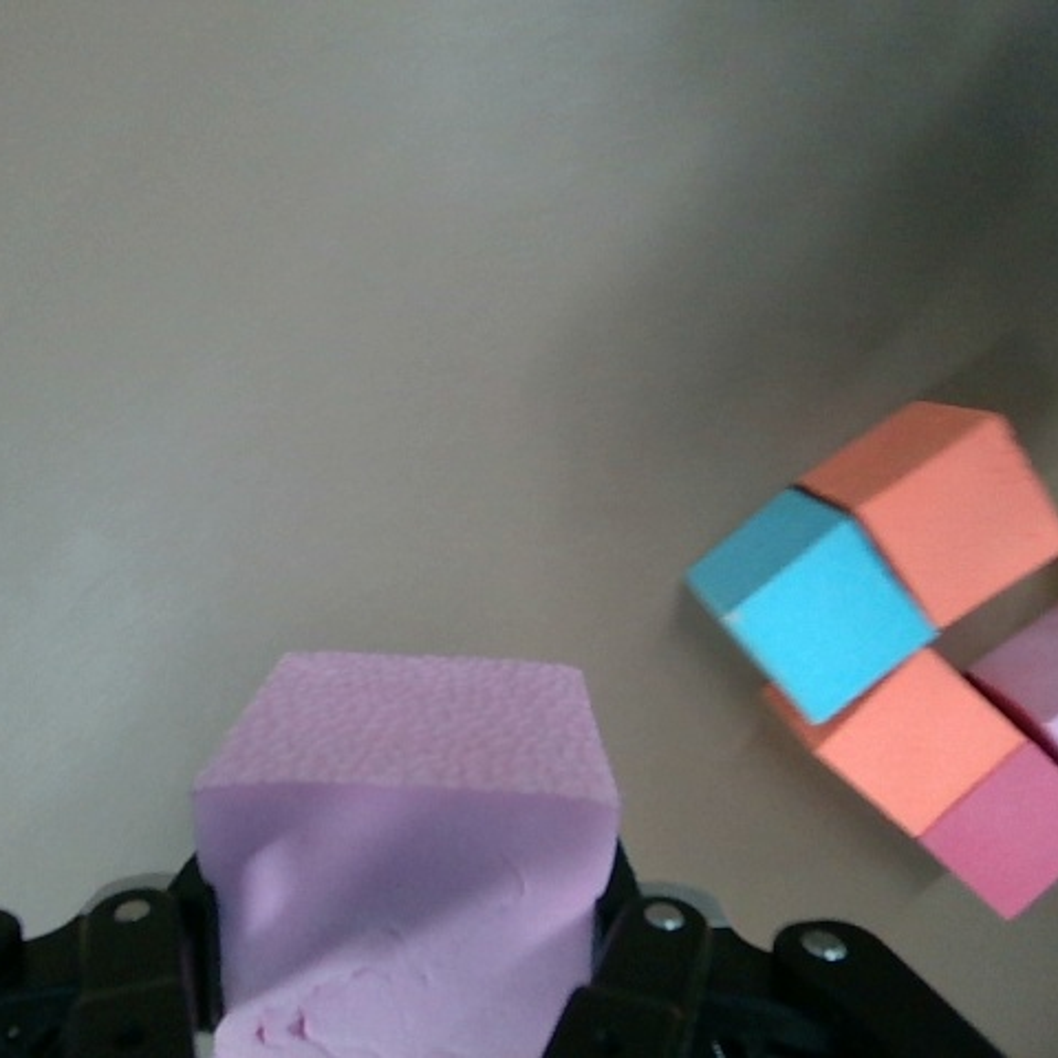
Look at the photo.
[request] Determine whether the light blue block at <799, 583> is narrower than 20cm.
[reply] Yes
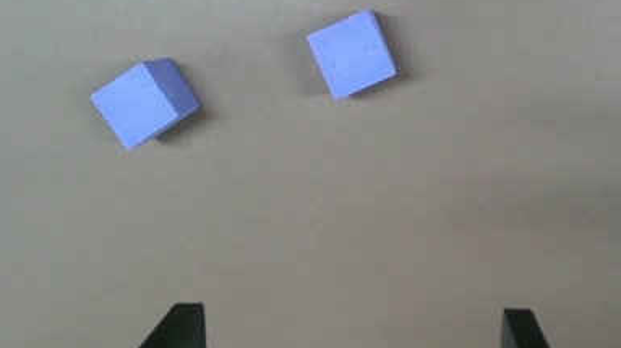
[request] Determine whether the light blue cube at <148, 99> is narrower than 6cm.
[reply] No
